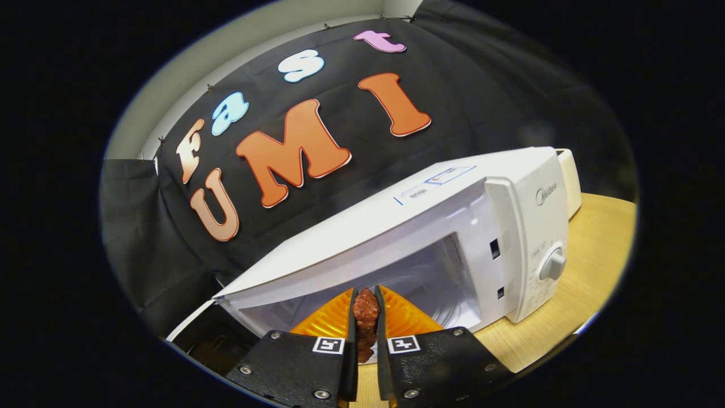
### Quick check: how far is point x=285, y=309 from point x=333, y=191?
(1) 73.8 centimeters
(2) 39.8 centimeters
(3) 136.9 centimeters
2

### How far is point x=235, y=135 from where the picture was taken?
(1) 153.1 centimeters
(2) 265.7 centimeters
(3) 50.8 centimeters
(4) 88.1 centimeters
3

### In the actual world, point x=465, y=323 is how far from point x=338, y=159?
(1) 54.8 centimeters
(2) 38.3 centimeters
1

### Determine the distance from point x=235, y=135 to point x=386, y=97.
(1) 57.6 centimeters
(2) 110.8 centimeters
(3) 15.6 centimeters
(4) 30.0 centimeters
1

